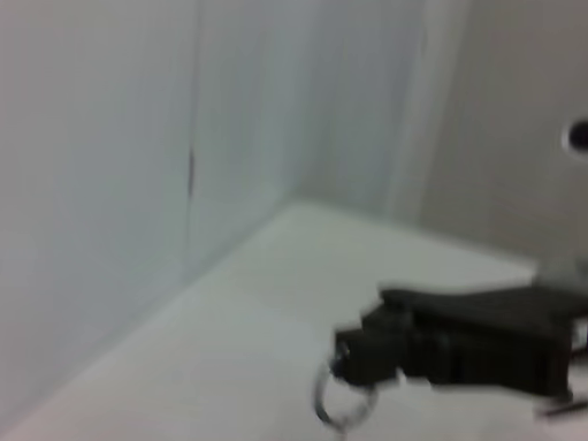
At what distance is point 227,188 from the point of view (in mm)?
661

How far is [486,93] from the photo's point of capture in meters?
1.344

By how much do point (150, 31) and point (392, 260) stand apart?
46.7 cm

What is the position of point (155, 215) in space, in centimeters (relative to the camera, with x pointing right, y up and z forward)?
(-11.1, 0.4, 56.1)

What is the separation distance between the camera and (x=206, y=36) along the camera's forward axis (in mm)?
544

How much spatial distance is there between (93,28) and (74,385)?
0.279 m

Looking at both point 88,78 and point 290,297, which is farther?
point 290,297

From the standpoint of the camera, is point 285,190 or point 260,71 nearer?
point 260,71

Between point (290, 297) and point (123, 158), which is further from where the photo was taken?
point (290, 297)

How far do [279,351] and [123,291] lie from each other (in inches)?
6.73

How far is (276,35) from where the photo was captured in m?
0.649

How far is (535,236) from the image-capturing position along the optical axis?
1.391 m

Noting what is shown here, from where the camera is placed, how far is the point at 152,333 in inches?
24.91

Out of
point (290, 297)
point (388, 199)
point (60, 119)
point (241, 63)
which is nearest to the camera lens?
point (60, 119)

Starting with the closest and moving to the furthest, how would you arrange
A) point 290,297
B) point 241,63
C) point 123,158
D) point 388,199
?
point 123,158 → point 241,63 → point 290,297 → point 388,199

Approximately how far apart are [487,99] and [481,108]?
0.020 m

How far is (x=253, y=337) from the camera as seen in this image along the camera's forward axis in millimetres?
670

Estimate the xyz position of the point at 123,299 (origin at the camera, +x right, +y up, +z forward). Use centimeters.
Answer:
(-13.8, -6.4, 56.1)

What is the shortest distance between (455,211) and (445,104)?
239 millimetres

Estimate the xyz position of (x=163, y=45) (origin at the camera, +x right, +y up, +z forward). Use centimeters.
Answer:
(-9.2, 12.4, 49.7)

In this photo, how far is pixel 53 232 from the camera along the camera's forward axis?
45.3cm

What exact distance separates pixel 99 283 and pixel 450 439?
308 mm

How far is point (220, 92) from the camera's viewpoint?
59.0 cm
